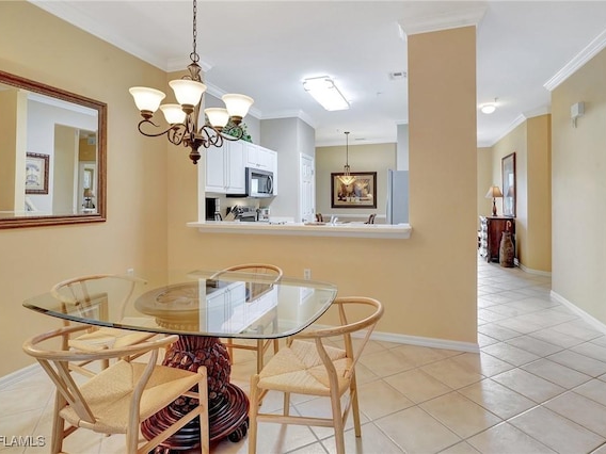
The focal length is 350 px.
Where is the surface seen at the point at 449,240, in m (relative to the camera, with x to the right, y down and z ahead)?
(1.20, 0.11, 2.78)

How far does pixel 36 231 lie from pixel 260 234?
1.74 metres

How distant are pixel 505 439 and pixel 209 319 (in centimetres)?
160

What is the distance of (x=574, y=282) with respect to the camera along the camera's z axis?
12.2ft

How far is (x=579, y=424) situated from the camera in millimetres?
1835

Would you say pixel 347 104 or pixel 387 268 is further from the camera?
pixel 347 104

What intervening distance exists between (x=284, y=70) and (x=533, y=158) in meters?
4.37

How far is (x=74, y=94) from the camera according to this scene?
274cm

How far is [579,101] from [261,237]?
11.6 feet

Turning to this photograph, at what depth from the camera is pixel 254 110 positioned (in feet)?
18.0

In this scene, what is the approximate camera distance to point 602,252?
3.15m

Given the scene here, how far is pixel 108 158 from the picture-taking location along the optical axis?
120 inches

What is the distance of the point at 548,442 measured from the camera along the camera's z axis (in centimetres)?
170

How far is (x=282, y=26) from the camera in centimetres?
294

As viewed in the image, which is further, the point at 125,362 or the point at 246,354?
the point at 246,354

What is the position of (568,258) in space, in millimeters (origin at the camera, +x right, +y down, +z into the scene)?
(3006, 356, 3828)

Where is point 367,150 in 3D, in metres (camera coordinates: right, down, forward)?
(1.65, -1.94, 8.75)

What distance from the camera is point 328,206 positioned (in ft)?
29.8

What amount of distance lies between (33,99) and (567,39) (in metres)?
4.44

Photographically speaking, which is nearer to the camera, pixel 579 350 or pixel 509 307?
pixel 579 350

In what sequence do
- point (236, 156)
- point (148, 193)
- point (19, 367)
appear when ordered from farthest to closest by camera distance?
point (236, 156) > point (148, 193) > point (19, 367)

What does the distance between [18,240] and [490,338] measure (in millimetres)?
3793

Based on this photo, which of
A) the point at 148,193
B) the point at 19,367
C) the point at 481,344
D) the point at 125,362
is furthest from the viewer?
the point at 148,193
